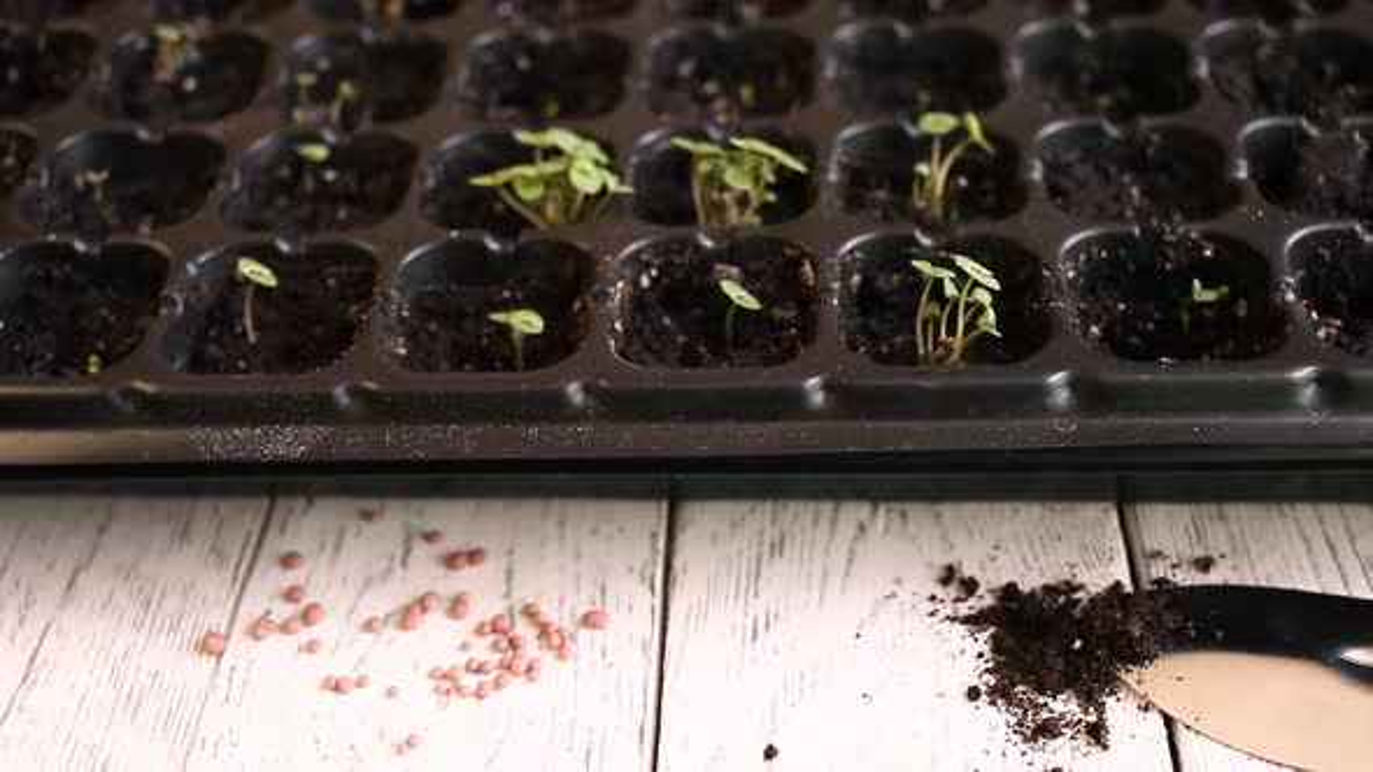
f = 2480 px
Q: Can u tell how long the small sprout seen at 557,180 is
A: ~3.3 cm
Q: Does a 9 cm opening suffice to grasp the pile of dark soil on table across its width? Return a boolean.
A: true
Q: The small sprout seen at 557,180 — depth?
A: ~50.6 cm
